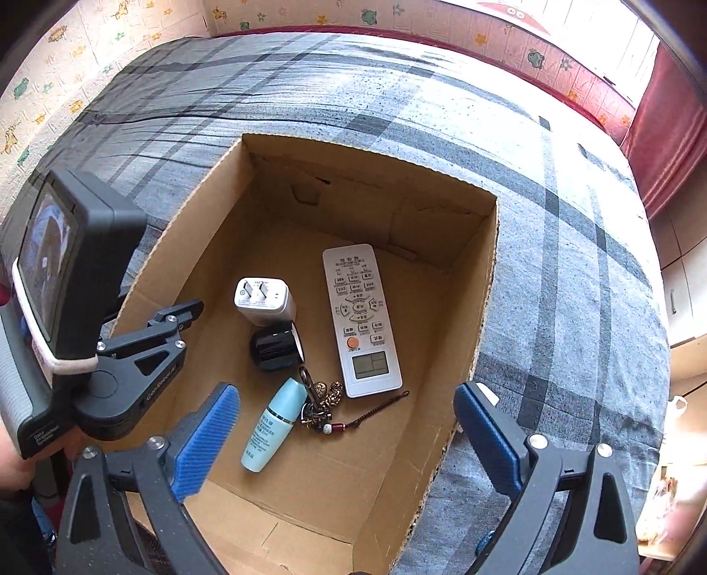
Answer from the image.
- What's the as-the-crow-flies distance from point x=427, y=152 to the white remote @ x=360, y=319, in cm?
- Roughly 27.0 cm
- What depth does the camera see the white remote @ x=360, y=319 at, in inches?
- Roughly 8.9 in
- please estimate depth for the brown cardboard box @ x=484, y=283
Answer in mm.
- Roughly 148 mm
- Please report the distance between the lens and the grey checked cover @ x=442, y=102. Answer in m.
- Roughly 0.386 m
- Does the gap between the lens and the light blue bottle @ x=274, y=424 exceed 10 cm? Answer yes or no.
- Yes
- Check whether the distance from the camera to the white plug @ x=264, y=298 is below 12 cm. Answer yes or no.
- No
